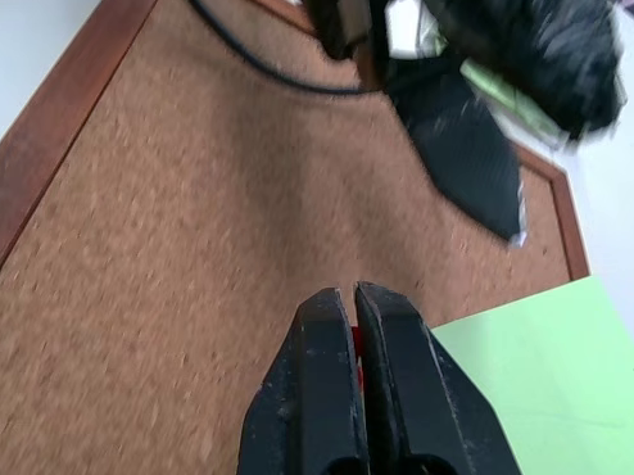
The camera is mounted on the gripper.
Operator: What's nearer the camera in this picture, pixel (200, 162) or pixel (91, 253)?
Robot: pixel (91, 253)
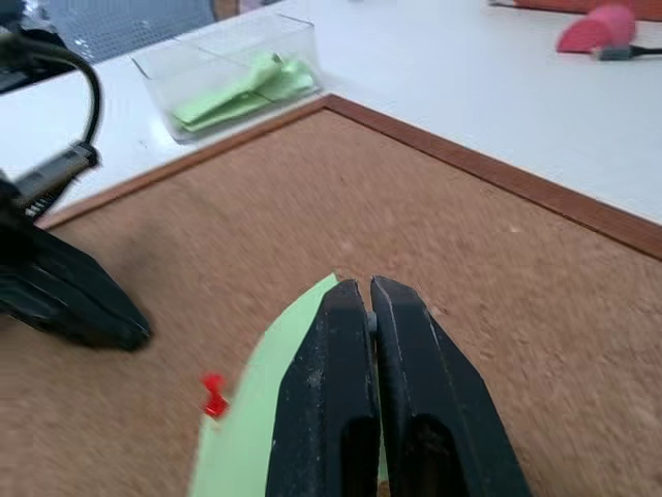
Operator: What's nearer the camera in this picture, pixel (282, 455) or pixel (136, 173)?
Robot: pixel (282, 455)
